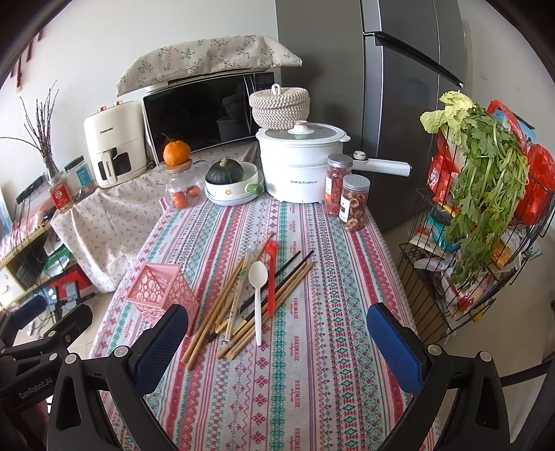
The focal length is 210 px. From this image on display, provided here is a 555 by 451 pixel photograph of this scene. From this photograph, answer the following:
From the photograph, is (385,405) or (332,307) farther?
(332,307)

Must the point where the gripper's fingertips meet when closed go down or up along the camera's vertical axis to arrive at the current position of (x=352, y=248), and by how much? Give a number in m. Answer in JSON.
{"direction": "up", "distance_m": 0.028}

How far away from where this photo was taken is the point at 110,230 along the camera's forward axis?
2.077 feet

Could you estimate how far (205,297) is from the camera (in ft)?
1.19

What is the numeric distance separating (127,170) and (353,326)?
2.633ft

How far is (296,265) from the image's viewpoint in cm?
40.2

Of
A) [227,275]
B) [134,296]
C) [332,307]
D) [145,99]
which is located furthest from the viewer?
[145,99]

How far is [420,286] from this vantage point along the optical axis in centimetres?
47.5

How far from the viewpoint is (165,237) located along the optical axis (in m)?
0.49

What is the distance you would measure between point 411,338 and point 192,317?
1.075ft

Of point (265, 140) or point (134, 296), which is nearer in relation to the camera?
point (134, 296)

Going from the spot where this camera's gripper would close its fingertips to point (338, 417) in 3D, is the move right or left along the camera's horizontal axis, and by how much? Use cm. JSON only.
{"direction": "right", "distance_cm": 7.4}

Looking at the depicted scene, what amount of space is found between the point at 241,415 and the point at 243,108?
79.9 cm

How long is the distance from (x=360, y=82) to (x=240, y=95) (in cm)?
39.2

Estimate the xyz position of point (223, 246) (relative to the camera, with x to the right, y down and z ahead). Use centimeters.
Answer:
(-12.1, 0.5, 45.8)

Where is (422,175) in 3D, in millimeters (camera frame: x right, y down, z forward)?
(656, -313, 783)

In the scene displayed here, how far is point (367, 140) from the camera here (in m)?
0.58

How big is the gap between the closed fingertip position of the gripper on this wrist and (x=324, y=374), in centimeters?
19.5

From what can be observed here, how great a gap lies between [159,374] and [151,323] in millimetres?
280

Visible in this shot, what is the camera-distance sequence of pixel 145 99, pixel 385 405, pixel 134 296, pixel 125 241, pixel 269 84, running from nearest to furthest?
pixel 385 405 → pixel 134 296 → pixel 145 99 → pixel 269 84 → pixel 125 241

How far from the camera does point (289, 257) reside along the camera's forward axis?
424 mm

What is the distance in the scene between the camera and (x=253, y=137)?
725mm

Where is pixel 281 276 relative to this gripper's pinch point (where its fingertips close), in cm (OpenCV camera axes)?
(0.4, 2.3, 26.2)

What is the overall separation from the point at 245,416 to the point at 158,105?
0.76 meters

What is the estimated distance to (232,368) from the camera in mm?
265

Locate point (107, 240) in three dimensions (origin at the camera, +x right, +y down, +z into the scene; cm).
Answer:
(-67.1, -1.5, 63.8)

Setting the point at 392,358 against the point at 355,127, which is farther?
the point at 355,127
